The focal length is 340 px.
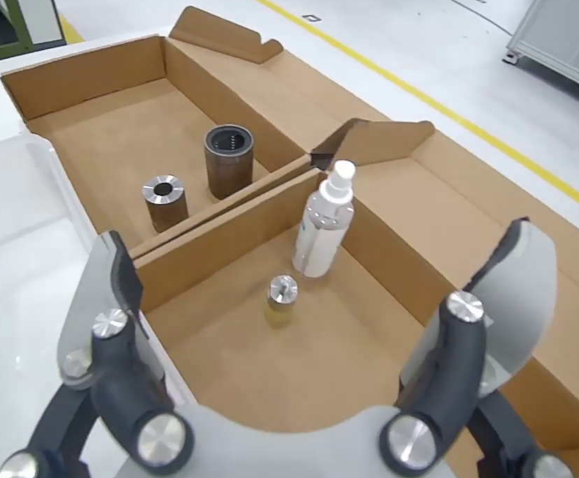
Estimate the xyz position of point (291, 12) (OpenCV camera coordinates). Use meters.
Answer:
(-0.003, -1.693, 2.354)

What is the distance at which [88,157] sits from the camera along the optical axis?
0.403 meters

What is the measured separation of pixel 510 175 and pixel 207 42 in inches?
62.02

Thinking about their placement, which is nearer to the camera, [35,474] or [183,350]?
[35,474]

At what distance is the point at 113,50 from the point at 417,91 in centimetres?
186.2

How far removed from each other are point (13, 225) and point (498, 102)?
97.45 inches

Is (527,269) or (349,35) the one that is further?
(349,35)

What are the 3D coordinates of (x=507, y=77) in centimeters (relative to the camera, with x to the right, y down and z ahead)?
(161.1, -118.8, 227.0)

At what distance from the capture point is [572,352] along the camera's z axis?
27.8 centimetres

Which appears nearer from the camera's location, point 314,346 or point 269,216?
point 314,346

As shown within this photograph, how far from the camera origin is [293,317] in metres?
0.321

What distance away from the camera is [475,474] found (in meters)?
0.260

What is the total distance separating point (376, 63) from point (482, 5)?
2.739 metres

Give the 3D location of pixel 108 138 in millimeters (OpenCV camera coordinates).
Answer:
(-235, -128, 424)

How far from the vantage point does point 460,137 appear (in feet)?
5.431

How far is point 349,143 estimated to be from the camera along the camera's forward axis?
34.4cm

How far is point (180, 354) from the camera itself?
11.44 inches

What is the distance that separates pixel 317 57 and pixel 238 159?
1922 millimetres

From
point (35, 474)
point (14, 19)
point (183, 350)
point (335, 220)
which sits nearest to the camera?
point (35, 474)

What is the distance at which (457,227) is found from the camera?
369 millimetres

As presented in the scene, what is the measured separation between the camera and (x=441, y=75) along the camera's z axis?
2086 millimetres

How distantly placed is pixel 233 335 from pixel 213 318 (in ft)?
0.081

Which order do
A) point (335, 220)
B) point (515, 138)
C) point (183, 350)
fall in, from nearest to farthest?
1. point (335, 220)
2. point (183, 350)
3. point (515, 138)
